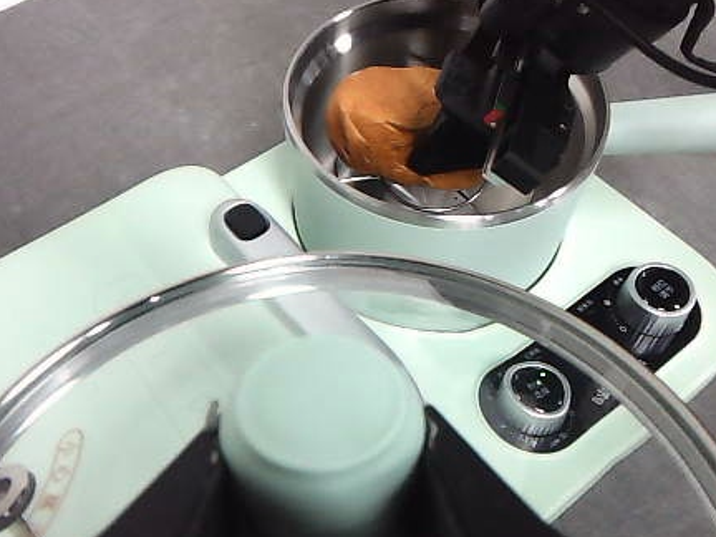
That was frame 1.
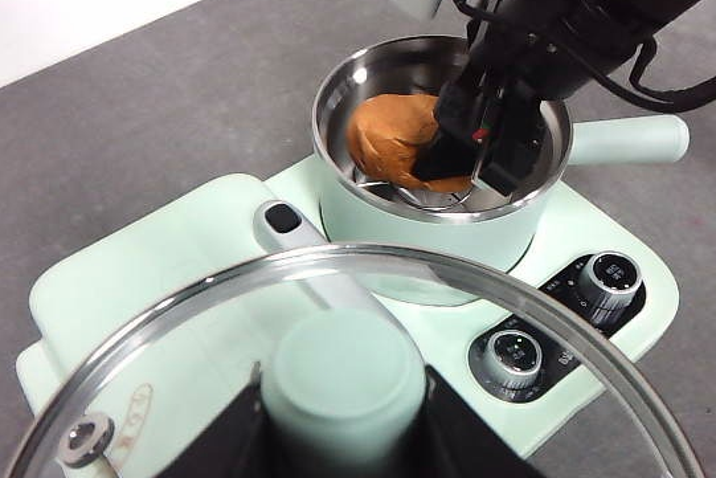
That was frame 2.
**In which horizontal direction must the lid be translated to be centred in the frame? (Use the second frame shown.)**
right

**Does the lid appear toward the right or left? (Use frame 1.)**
left

